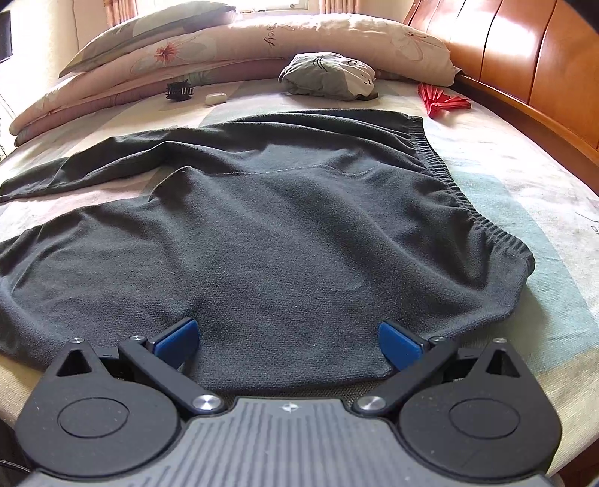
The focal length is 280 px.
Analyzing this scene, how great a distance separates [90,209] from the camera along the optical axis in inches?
9.12

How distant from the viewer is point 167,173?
28.9 cm

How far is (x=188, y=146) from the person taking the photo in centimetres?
27.5

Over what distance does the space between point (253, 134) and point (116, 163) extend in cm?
17.9

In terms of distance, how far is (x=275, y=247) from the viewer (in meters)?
0.191

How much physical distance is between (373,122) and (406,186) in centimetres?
15.4

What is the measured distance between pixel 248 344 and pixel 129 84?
995mm

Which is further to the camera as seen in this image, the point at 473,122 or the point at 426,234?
the point at 473,122

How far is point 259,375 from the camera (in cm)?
12.7

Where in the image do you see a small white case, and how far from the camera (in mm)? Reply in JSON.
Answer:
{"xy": [216, 98], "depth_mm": 510}

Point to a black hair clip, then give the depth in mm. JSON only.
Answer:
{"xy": [180, 90], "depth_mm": 595}

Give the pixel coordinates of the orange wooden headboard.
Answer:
(524, 53)

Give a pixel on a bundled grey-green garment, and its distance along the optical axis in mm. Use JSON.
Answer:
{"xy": [330, 77], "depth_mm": 455}

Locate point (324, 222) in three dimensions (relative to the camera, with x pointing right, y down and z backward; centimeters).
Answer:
(2.6, -2.6, -20.4)

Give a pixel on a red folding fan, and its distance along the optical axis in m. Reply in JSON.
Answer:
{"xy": [444, 101], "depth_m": 0.479}

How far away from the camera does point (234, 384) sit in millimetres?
123

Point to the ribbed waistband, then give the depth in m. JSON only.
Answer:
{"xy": [472, 214], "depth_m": 0.190}

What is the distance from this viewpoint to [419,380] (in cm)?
6.4

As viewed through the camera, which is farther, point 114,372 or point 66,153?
point 66,153

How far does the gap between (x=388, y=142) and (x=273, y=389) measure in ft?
0.892

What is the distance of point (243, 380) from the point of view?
0.410 feet

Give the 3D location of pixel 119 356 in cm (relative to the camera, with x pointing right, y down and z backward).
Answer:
(-5.6, 3.3, -7.6)

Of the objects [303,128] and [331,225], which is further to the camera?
[303,128]
